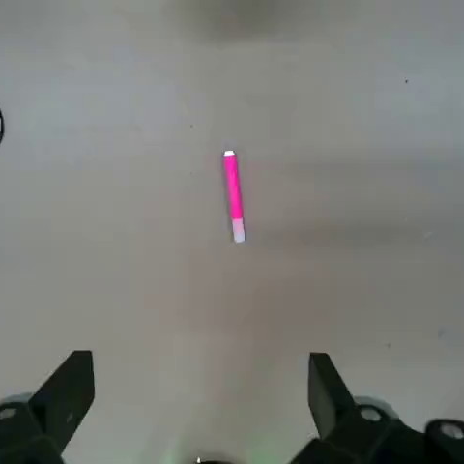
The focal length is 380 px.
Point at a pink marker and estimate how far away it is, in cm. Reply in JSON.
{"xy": [233, 195], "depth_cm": 53.9}
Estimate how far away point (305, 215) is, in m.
0.555
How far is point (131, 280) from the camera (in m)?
0.584
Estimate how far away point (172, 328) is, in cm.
60.6
